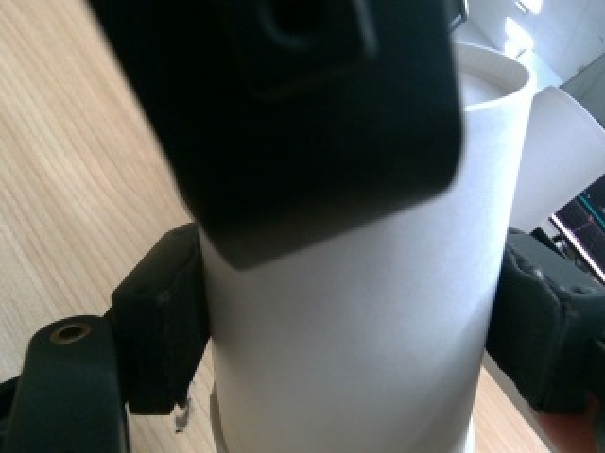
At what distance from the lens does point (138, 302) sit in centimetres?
6.4

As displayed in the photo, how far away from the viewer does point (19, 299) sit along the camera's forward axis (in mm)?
153

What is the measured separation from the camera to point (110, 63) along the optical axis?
1.018 ft

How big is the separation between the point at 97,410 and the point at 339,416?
3.7 cm

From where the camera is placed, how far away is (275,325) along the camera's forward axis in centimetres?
6.2

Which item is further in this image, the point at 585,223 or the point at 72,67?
the point at 585,223

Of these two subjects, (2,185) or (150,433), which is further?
(2,185)

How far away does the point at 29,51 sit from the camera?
249 mm

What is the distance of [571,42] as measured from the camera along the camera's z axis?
12.176 ft

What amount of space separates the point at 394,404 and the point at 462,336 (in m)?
0.02

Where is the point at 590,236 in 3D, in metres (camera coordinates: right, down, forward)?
(1.167, 0.042, 1.638)

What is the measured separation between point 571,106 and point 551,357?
178 millimetres

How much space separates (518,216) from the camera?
8.31 inches

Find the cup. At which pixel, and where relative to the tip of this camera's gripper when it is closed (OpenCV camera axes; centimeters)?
(352, 378), offset (-0.2, 1.7, -4.8)

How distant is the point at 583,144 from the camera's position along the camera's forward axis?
0.20 meters

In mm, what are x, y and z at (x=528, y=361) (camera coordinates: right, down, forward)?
(40, 24, 71)

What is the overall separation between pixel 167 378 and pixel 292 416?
22 mm

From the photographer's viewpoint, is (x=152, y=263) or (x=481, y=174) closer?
(x=481, y=174)
